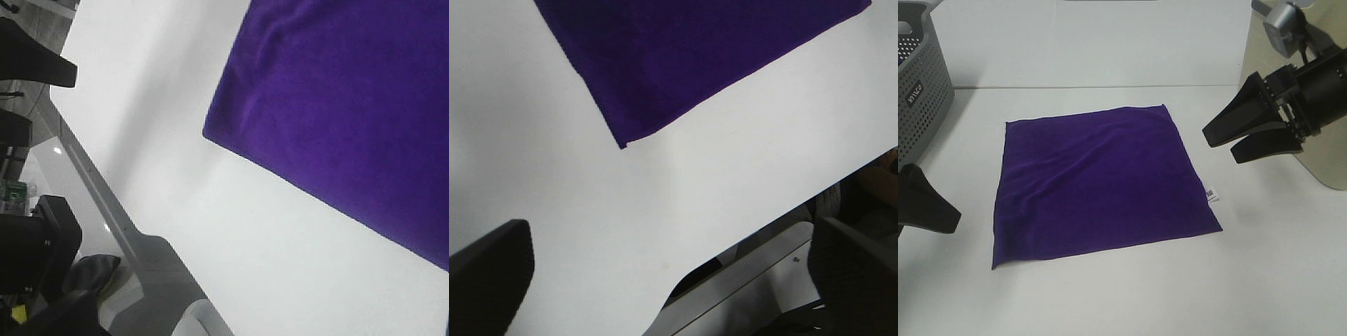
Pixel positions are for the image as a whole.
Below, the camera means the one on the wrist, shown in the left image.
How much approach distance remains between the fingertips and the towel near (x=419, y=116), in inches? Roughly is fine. 6 in.
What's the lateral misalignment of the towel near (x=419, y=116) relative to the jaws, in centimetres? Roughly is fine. Right 9 cm.
